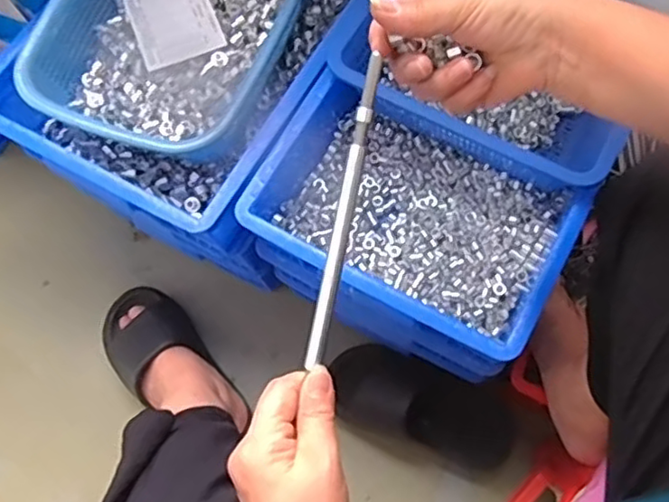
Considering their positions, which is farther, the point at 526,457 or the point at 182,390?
the point at 526,457

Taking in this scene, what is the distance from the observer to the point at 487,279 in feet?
2.068

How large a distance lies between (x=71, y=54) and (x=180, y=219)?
26.4 cm

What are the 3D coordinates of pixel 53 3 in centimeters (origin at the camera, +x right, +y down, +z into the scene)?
(-30.6, -27.4, 70.4)

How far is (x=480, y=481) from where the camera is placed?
31.95 inches

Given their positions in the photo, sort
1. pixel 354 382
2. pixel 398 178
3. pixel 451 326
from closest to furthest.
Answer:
pixel 451 326 → pixel 398 178 → pixel 354 382

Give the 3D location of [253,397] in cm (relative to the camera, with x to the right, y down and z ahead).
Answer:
(-10.4, 19.5, 86.0)

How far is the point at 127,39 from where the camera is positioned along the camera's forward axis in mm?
719

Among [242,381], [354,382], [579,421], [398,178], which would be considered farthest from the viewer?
[242,381]

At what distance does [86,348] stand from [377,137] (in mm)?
515

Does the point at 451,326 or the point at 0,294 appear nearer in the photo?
the point at 451,326

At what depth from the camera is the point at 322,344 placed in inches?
15.85

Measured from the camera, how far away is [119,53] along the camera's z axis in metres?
0.711

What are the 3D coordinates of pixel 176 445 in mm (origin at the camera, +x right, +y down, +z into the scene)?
(-128, 160, 540)

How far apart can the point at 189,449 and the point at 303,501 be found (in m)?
0.195

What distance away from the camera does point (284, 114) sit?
638 millimetres

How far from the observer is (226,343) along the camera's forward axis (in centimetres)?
92.4

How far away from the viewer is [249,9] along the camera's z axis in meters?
0.717

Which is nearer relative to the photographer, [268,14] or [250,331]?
[268,14]

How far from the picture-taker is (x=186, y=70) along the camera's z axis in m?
0.697

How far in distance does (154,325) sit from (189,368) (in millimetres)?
118

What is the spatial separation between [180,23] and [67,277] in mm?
441

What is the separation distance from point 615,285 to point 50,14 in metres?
0.641
